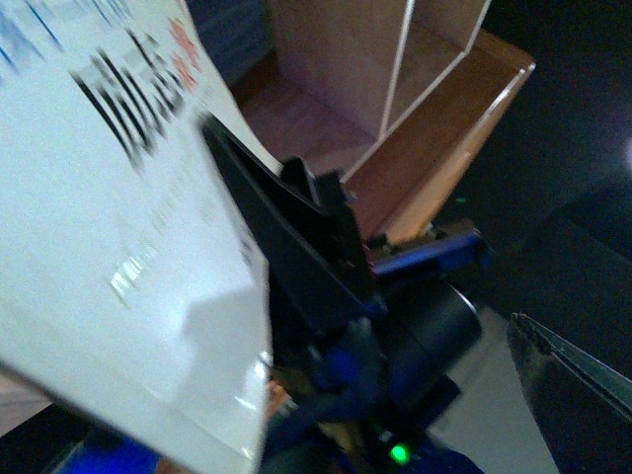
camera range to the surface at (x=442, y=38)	35.9 in
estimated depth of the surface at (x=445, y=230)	7.9 in
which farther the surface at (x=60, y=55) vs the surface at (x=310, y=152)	The surface at (x=310, y=152)
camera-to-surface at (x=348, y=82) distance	28.7 in
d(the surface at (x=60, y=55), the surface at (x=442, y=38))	39.6 in
